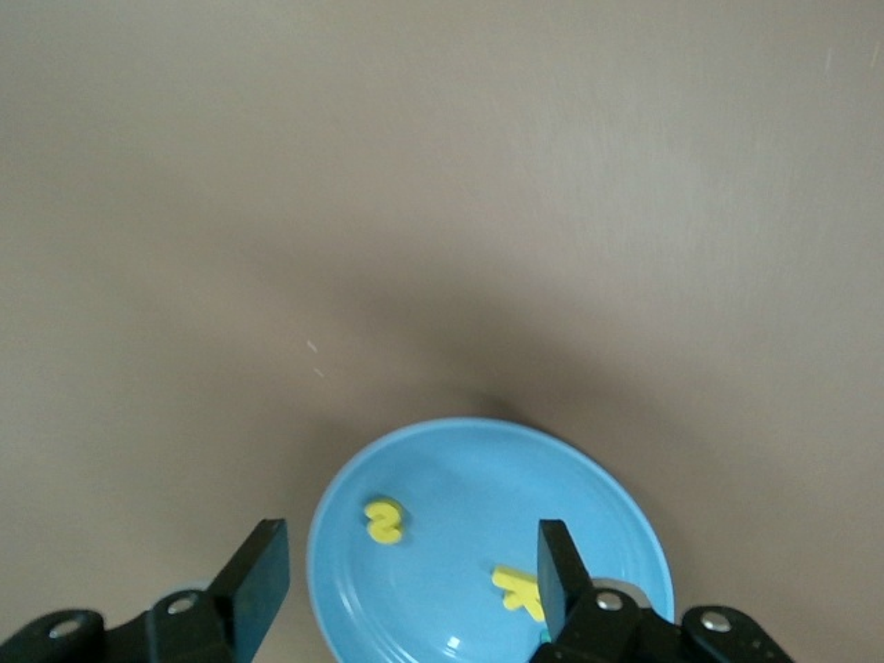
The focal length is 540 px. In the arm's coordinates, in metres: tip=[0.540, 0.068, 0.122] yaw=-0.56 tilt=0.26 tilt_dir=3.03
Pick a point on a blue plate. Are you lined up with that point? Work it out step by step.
Blue plate: pixel (474, 482)
Where the gripper would land: (476, 417)
Gap right in the image ≈ -0.005 m
Gap up in the image ≈ -0.046 m
Image right, in the arm's axes = (cos(yaw), sin(yaw)) = (cos(-0.56), sin(-0.56)) = (0.847, -0.531)
Image up, in the arm's axes = (-sin(yaw), cos(yaw)) = (0.531, 0.847)
Move = gap right * image right + gap up * image up = -0.005 * (0.847, -0.531) + (-0.046) * (0.531, 0.847) = (-0.029, -0.036) m
Target = tip + move = (0.540, 0.068) + (-0.029, -0.036) = (0.511, 0.032) m
Distance to move = sqrt((-0.029)^2 + (-0.036)^2) = 0.046 m
Lined up (within 0.02 m)? 0.046 >= 0.02, so no
